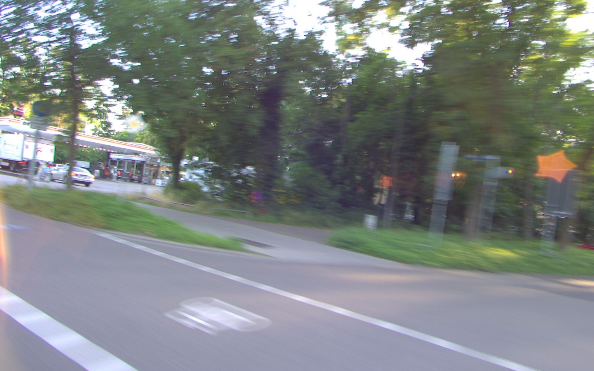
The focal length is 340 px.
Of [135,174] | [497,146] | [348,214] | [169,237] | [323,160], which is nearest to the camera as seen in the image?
[169,237]

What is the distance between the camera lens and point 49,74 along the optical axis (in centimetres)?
1251

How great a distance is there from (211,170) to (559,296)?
678 inches

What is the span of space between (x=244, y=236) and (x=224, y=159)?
9895 millimetres

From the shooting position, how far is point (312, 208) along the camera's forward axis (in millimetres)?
19571

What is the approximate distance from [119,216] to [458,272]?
10.1 meters

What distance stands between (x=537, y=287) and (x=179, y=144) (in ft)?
65.9

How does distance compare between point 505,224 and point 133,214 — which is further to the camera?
point 505,224

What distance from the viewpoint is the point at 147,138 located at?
7739 cm

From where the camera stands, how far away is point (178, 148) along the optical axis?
22212mm

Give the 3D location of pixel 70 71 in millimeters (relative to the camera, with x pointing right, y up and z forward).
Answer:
(-7276, 3521, 11258)

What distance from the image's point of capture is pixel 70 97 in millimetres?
12119

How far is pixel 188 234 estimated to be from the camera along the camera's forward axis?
875 cm

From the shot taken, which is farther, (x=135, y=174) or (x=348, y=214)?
(x=135, y=174)

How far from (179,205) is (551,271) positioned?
17.1 meters

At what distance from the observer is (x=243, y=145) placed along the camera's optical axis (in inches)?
895

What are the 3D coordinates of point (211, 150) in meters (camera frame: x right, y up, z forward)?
(-5.29, 2.11, 21.41)

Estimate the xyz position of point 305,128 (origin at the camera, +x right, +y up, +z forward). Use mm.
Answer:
(769, 4655, 28813)

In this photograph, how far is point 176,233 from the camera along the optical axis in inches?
339

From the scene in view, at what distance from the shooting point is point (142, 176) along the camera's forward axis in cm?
5363

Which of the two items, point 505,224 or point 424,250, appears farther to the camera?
point 505,224

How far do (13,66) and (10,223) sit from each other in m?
5.26

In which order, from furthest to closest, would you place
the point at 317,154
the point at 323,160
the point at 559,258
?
the point at 317,154 > the point at 323,160 > the point at 559,258
